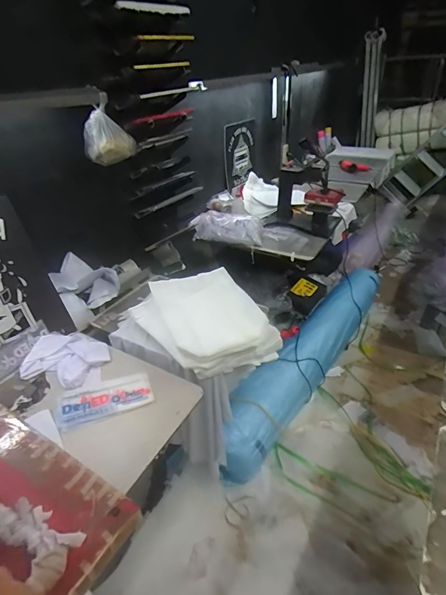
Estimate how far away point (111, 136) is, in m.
1.179
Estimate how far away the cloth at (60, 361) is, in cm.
112.2
